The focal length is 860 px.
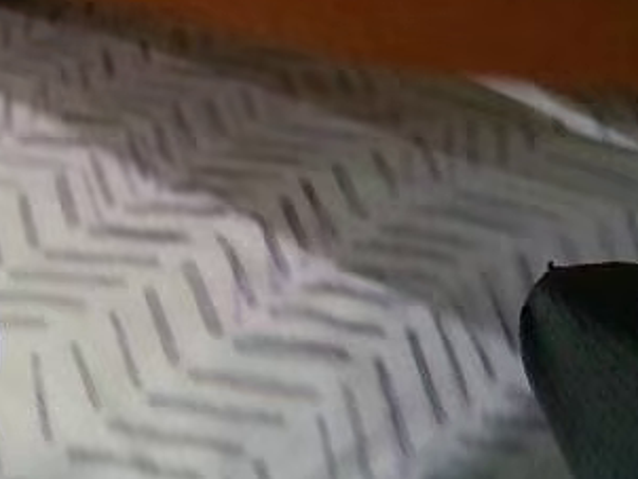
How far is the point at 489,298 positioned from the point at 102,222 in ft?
0.473

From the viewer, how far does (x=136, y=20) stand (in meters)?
0.435

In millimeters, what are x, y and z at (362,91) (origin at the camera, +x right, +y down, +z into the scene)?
(18, -66, 385)

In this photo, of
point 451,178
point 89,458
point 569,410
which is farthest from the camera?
point 451,178

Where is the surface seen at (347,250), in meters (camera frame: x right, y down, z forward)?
(0.010, 0.004, 0.317)

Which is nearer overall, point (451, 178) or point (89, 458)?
point (89, 458)

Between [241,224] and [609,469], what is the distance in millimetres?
242

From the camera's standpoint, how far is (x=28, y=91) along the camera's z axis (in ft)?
1.266

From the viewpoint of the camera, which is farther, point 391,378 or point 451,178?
point 451,178

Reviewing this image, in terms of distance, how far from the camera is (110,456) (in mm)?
245

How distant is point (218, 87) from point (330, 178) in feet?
0.261

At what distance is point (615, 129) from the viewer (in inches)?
14.91

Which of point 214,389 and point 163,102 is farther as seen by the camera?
point 163,102

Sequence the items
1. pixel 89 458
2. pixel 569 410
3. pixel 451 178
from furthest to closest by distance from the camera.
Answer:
pixel 451 178 > pixel 89 458 > pixel 569 410

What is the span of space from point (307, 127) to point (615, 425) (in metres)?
0.290

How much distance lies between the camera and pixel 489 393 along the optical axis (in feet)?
0.959

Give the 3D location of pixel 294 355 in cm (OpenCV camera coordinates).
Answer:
(-0.9, 3.8, 28.0)

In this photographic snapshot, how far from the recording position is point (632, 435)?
0.082m

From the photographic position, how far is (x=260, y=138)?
1.176 ft

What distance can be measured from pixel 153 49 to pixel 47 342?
0.191 m

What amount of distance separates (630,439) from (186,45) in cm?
36.4

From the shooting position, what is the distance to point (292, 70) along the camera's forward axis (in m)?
0.396

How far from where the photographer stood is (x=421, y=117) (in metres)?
0.372
